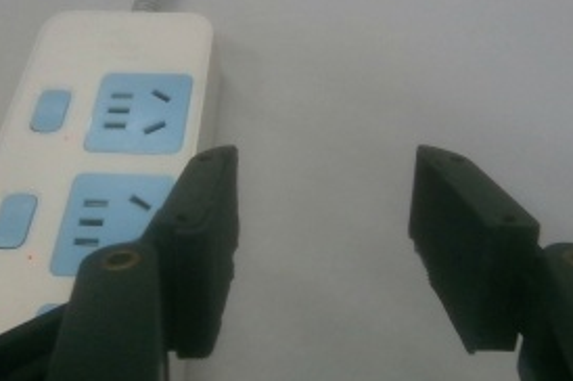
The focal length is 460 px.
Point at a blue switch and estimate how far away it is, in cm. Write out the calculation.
Pixel: (13, 218)
Edges: (4, 248), (22, 192)
Size in the image = √((22 - 4)² + (248 - 192)²) = 59 px
Real size ≈ 1.8 cm
Depth = focal length · real size / size in the image = 460 · 1.8 / 59 = 14.0 cm
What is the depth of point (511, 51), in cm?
21.6
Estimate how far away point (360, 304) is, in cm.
15.9
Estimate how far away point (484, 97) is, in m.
0.203
